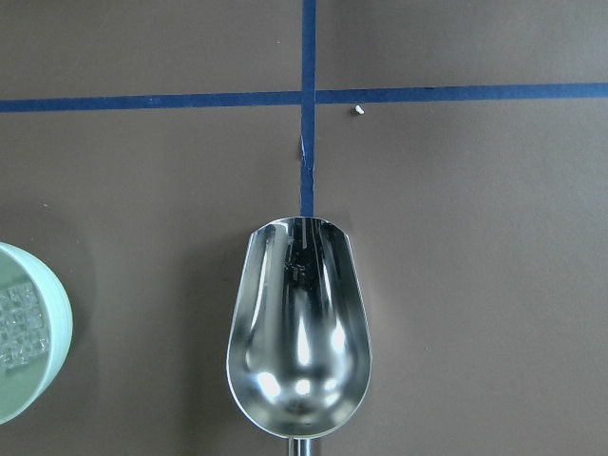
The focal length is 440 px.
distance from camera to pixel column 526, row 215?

Depth: 0.314 meters.

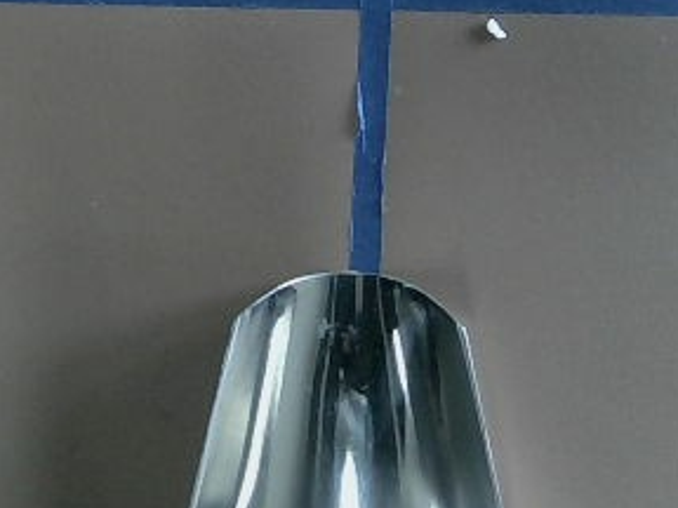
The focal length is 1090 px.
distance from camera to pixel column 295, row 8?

Depth: 0.347 meters.

